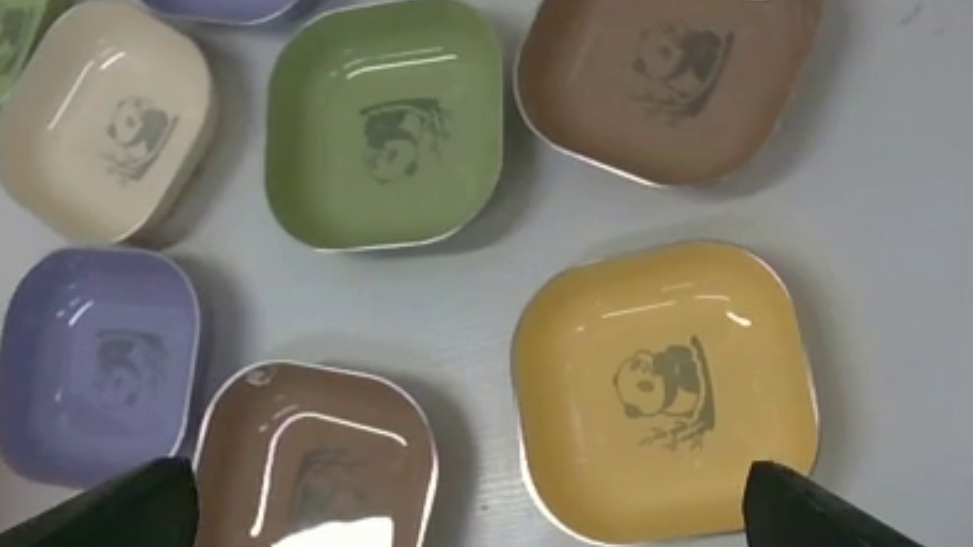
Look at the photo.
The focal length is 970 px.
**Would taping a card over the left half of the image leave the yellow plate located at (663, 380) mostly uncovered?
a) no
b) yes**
b

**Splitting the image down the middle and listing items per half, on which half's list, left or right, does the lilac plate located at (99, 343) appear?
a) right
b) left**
b

